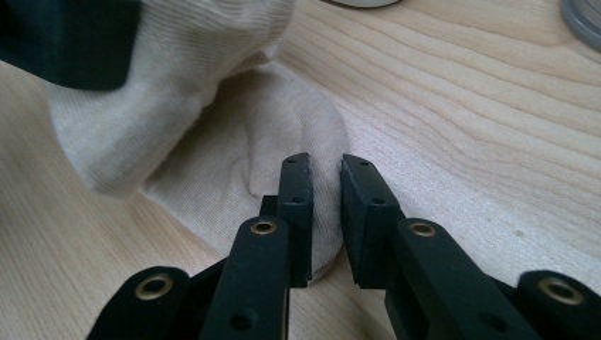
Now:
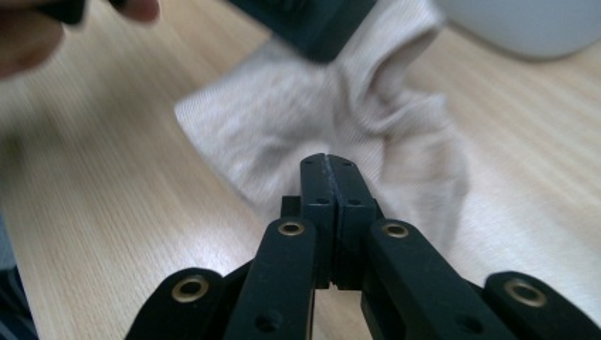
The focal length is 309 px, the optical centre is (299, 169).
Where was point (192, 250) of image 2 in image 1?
[71, 240]
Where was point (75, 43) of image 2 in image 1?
out of view
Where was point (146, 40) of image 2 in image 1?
hidden
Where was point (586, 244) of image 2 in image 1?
[426, 156]
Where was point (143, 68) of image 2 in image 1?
[32, 86]
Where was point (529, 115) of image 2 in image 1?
[375, 56]
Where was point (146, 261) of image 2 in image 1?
[28, 260]
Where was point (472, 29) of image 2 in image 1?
out of view
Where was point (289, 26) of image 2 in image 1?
moved
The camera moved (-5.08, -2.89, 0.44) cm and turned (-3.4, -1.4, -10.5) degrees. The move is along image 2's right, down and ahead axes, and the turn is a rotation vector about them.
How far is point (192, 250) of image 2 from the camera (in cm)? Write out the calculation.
Match in image 1: (71, 240)
Lens distortion: small
With the camera's turn undone = (71, 240) rotated by (3.4, 1.4, 10.5) degrees = (77, 179)
Shift in x = 77 - 192 = -115 px
Pixels from centre = 77 - 299 = -222 px
Depth = (focal length * move right - pixels from centre * move ahead) / shift = (309 * (-5.08) - (-222) * 0.44) / (-115) = (-1569.72 - (-97.68)) / (-115) = -1472.04 / (-115) = 12.8 cm
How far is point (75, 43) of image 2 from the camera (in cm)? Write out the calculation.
Match in image 1: out of view, so can't triangulate
Depth ~ 19.0 cm
